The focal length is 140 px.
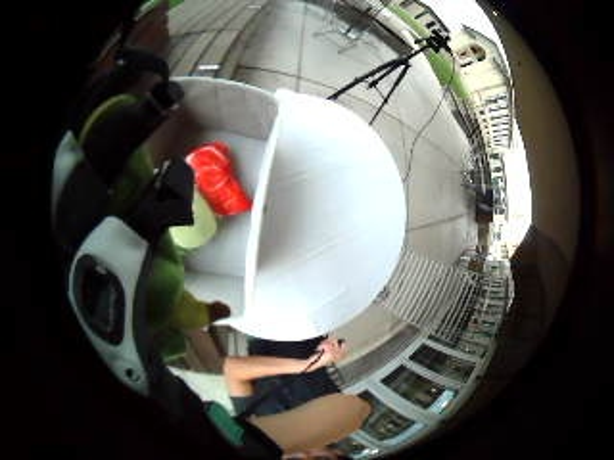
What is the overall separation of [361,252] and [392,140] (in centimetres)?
192.8

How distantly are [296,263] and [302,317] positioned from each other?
0.564 feet

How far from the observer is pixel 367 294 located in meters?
0.448

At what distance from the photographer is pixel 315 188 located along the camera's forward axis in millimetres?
385

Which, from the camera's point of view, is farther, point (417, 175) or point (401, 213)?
point (417, 175)

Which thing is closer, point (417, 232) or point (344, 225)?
point (344, 225)

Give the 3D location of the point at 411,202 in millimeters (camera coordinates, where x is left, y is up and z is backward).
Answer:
(-1395, 269, -1766)

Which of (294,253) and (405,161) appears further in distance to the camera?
(405,161)

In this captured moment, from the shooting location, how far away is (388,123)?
1.636 meters

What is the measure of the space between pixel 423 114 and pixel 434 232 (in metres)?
2.120

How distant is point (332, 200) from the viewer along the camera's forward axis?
0.405 m

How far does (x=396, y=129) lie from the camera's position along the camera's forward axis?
65.17 inches

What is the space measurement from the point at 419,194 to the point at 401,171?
49.5 cm

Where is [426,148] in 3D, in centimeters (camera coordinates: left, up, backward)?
(-198.2, 125.8, -188.7)

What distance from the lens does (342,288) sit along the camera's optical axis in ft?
1.374

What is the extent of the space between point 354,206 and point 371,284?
27.8cm

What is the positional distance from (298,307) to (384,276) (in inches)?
12.54

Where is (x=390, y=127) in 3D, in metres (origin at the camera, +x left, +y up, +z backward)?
(-1.103, 1.320, -1.639)

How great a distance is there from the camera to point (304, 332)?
0.378 metres

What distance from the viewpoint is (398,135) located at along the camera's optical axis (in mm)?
1657

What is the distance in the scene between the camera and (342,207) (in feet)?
1.361
